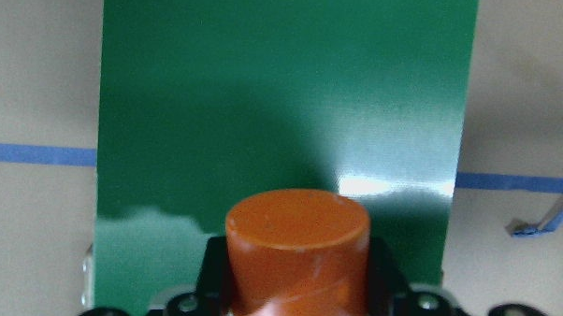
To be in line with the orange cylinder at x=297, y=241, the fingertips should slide 0.3 cm to the left.
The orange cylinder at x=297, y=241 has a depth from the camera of 12.5 cm.
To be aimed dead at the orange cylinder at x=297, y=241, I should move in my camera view up.
